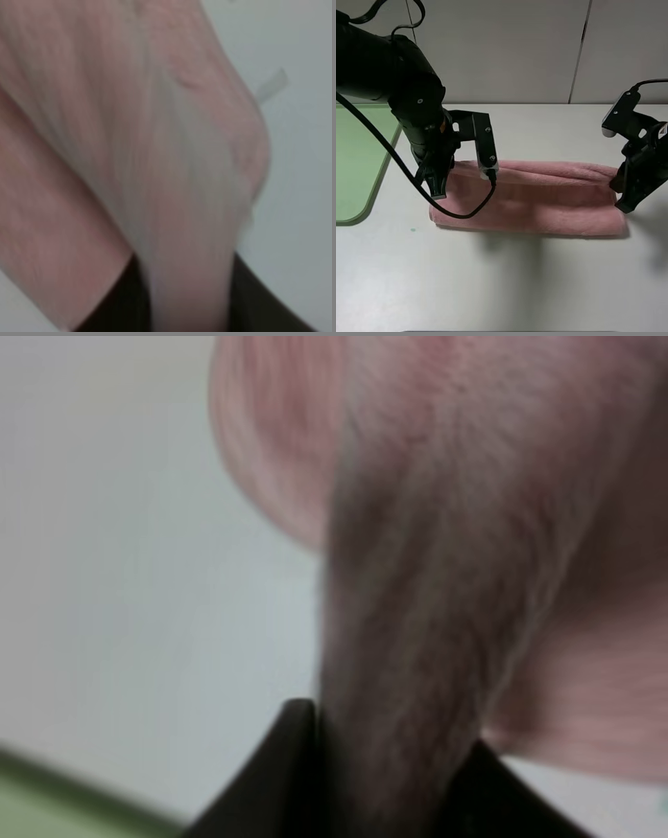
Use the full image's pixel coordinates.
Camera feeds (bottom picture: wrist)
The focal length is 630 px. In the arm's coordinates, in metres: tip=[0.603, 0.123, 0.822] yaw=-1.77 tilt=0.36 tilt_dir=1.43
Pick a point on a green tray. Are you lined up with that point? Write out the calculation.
Green tray: at (62, 796)
Spot straight below the gripper: (434, 603)
Offset right in the image ≈ -0.160 m
Offset up in the image ≈ -0.119 m
Image right, in the arm's axes = (cos(yaw), sin(yaw)) = (cos(-1.77), sin(-1.77)) = (-0.198, -0.980)
Image up, in the arm's axes = (-sin(yaw), cos(yaw)) = (0.980, -0.198)
Move = offset right * image right + offset up * image up = -0.160 * (-0.198, -0.980) + (-0.119) * (0.980, -0.198) = (-0.085, 0.180) m
New position = tip + move = (0.603, 0.123) + (-0.085, 0.180) = (0.518, 0.303) m
Distance to move = sqrt((-0.085)^2 + 0.180^2) = 0.199 m
Lined up (within 0.02 m)? 0.199 >= 0.02, so no
